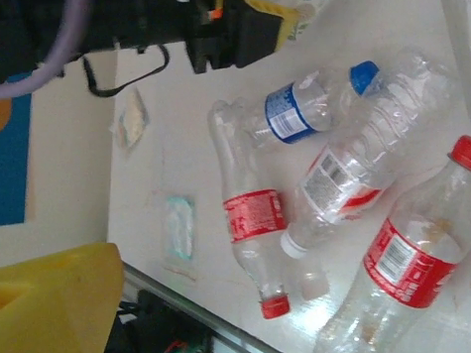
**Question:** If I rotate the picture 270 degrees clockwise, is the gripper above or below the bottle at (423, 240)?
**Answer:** below

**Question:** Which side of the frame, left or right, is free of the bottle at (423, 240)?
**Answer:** left

